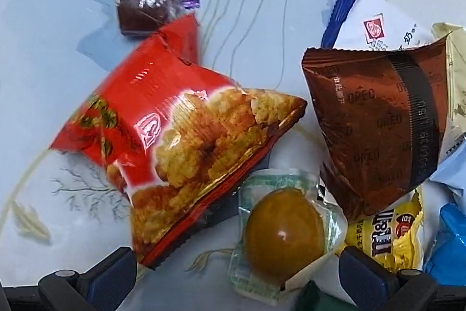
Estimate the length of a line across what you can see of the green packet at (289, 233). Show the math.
Physical size ≈ 6.3 cm
Opposite edges: (281, 295), (298, 169)
Size in pixels = √((298 − 281)² + (295 − 169)²) = 127 px
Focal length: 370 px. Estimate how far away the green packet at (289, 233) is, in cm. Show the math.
Depth = focal length × physical size / size in pixels = 370 × 6.3 / 127 = 18.4 cm
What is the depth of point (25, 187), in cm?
19.3
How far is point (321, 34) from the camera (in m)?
0.212
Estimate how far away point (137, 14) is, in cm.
18.4
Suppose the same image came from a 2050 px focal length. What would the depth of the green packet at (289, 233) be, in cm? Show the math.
Depth = focal length × physical size / size in pixels = 2050 × 6.3 / 127 = 101.7 cm
